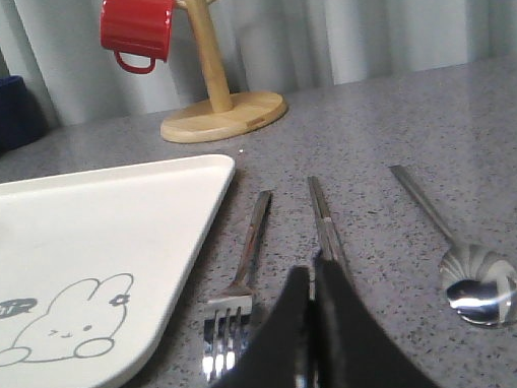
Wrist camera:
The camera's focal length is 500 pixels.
1. Suppose the photo fades out column by column, beginning on the right. Is the thin shiny metal handle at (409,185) gone before the middle of the picture?
Yes
2. Turn this photo upside down. Is the thin shiny metal handle then to the left or right of the gripper?
Left
3. Suppose the tray at (91,251) gets nudged to the right in the picture; would it end up more centred?
Yes
